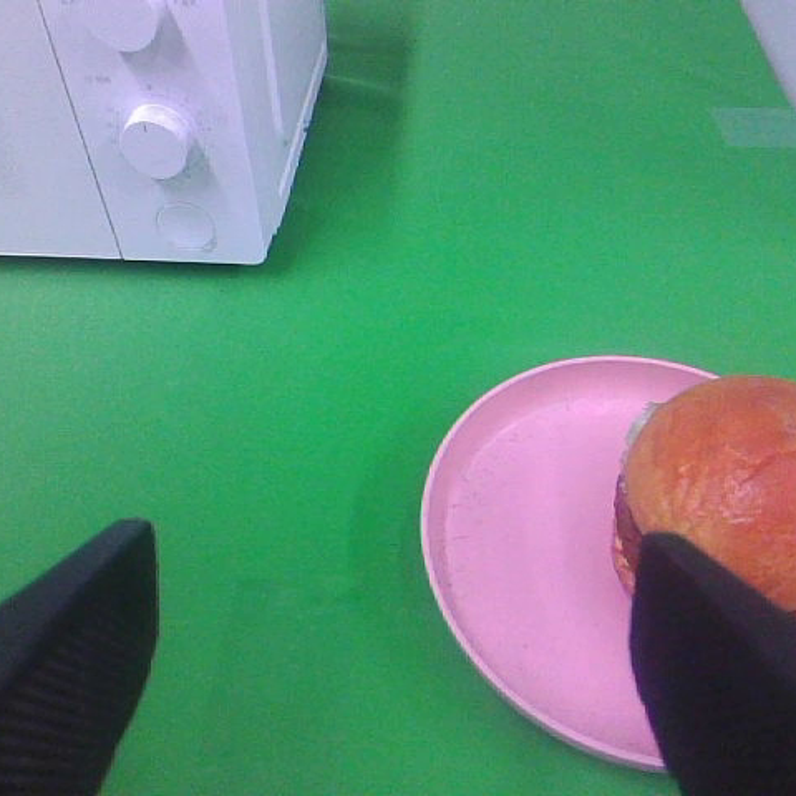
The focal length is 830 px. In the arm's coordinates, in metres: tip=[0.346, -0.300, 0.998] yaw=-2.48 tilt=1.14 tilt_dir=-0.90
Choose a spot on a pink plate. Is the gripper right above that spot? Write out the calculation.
Pink plate: pixel (536, 531)
Where the gripper would land: below the picture
Error right in the picture: about 0.068 m
Error up in the picture: about 0.167 m
Picture right, in the arm's axes = (cos(yaw), sin(yaw)) = (cos(-2.48), sin(-2.48)) = (-0.789, -0.614)
Picture up, in the arm's axes = (-sin(yaw), cos(yaw)) = (0.614, -0.789)
Move = error right * picture right + error up * picture up = 0.068 * (-0.789, -0.614) + 0.167 * (0.614, -0.789) = (0.049, -0.174) m
Goal = tip + move = (0.346, -0.300) + (0.049, -0.174) = (0.395, -0.474) m
Length of the move = sqrt(0.049^2 + (-0.174)^2) = 0.181 m
Lined up (within 0.02 m)? 0.181 >= 0.02, so no
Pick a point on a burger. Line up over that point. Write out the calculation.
Burger: pixel (763, 485)
Where the gripper would land: below the picture
Error right in the picture: about 0.126 m
Error up in the picture: about 0.112 m
Picture right, in the arm's axes = (cos(yaw), sin(yaw)) = (cos(-2.48), sin(-2.48)) = (-0.789, -0.614)
Picture up, in the arm's axes = (-sin(yaw), cos(yaw)) = (0.614, -0.789)
Move = error right * picture right + error up * picture up = 0.126 * (-0.789, -0.614) + 0.112 * (0.614, -0.789) = (-0.031, -0.166) m
Goal = tip + move = (0.346, -0.300) + (-0.031, -0.166) = (0.315, -0.466) m
Length of the move = sqrt((-0.031)^2 + (-0.166)^2) = 0.169 m
Lined up to begin with (within 0.02 m)? 0.169 >= 0.02, so no
